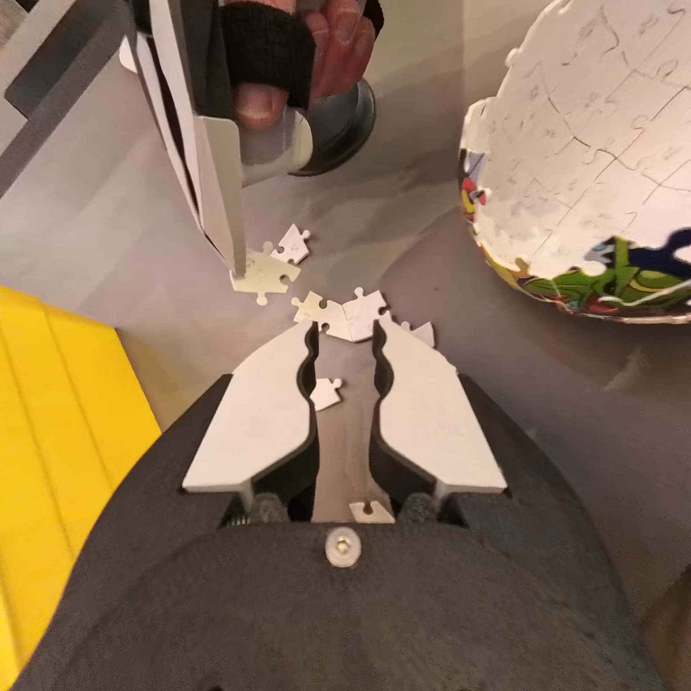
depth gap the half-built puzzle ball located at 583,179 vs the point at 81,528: 1.4 in
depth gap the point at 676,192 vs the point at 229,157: 1.0 in
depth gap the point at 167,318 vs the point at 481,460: 6.1 in
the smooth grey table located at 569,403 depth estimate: 6.0 in
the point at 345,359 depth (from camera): 7.2 in
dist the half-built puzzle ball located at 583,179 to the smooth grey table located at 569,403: 4.8 in
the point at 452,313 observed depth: 6.8 in
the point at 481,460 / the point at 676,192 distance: 7.1 in
